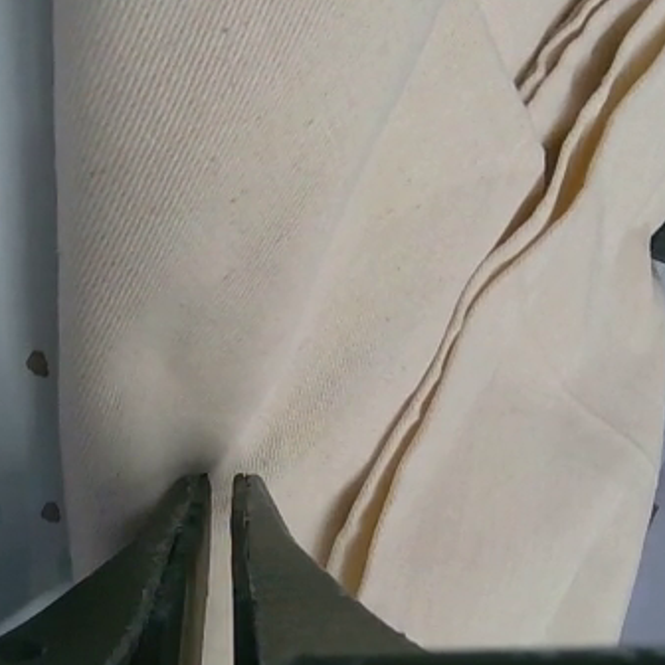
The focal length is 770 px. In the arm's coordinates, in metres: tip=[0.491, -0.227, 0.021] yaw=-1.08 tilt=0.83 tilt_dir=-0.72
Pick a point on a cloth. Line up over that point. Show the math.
Cloth: pixel (319, 295)
Going straight down, the gripper lands at: (199, 464)
Gap right in the image ≈ 0.027 m
Gap up in the image ≈ 0.030 m
Image right, in the arm's axes = (cos(yaw), sin(yaw)) = (cos(-1.08), sin(-1.08)) = (0.471, -0.882)
Image up, in the arm's axes = (-sin(yaw), cos(yaw)) = (0.882, 0.471)
Move = gap right × image right + gap up × image up = 0.027 × (0.471, -0.882) + 0.030 × (0.882, 0.471) = (0.039, -0.010) m
New position = tip + move = (0.491, -0.227) + (0.039, -0.010) = (0.530, -0.237) m
Length of the move = √(0.039² + (-0.010)²) = 0.040 m
Lined up already (within 0.02 m)? 0.040 ≥ 0.02, so no
